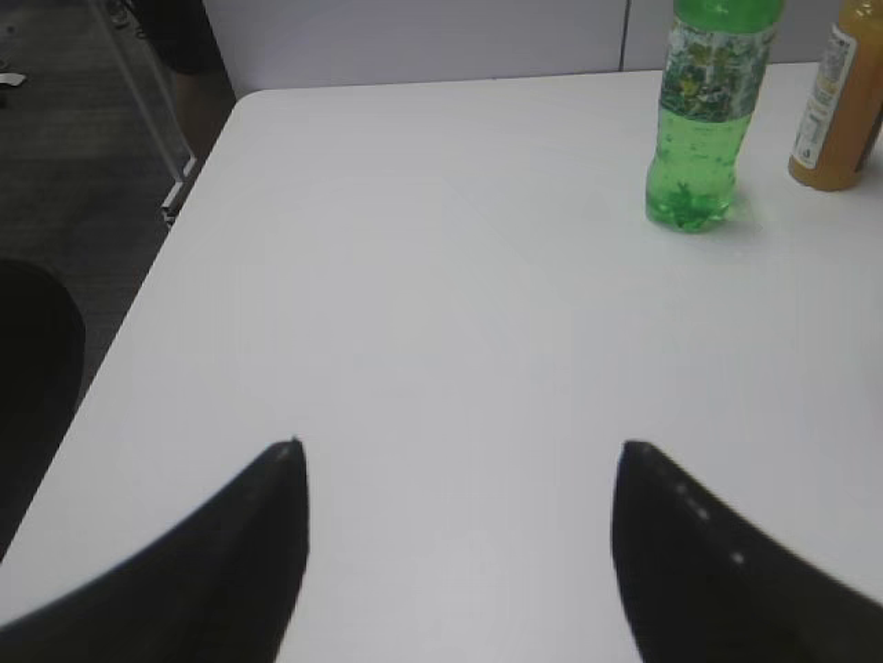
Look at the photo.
Sideways move to line up with the bottle at pixel (722,37), please. Report lengths in cm. Answer in JSON. Positive means right.
=> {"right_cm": 14.4}
How far back from the lens is the bottle at pixel (722,37)? Report lengths in cm. Answer in JSON.
=> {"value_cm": 36.5}
Up or down relative to the camera picture to get the arm pointing at the bottle at pixel (722,37)? Answer in JSON.
=> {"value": "up"}
